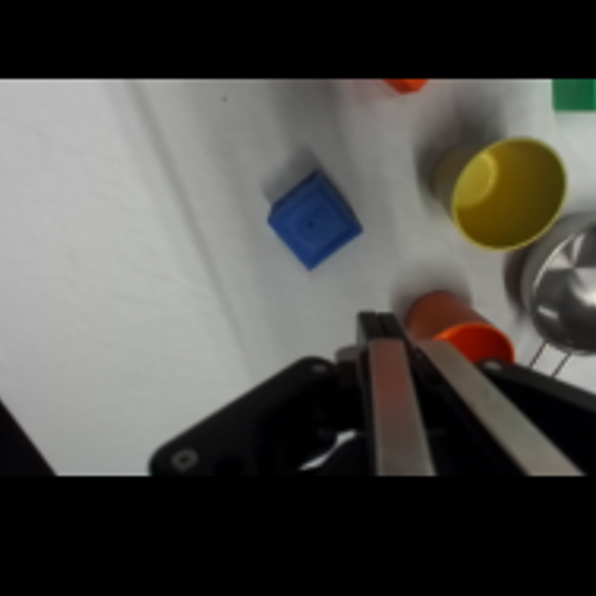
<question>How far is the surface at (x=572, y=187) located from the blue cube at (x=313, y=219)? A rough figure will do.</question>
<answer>about 24 cm</answer>
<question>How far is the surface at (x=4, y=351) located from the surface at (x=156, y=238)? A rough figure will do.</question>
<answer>about 22 cm</answer>
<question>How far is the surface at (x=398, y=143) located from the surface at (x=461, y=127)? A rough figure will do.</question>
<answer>about 5 cm</answer>
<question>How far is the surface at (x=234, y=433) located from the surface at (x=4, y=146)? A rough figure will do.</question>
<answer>about 38 cm</answer>
